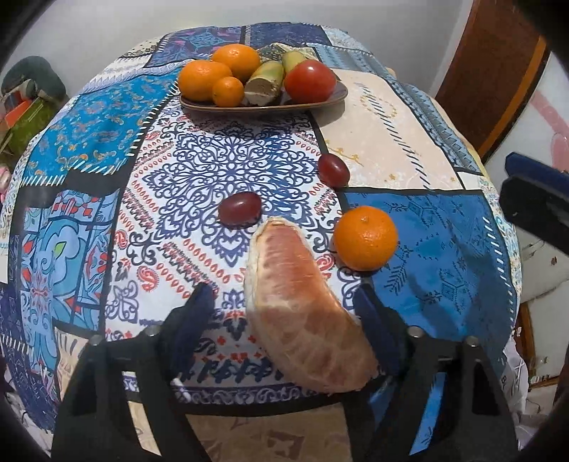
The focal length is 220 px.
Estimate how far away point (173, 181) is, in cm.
15.2
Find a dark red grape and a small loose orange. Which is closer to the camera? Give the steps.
Dark red grape: pixel (239, 208), depth ≈ 13.1 cm
Small loose orange: pixel (365, 237), depth ≈ 10.7 cm
Depths: 10.7 < 13.1
Answer: small loose orange
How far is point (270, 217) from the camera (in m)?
0.140
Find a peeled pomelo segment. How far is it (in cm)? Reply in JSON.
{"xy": [302, 320], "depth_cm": 8.9}
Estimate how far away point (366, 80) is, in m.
0.283
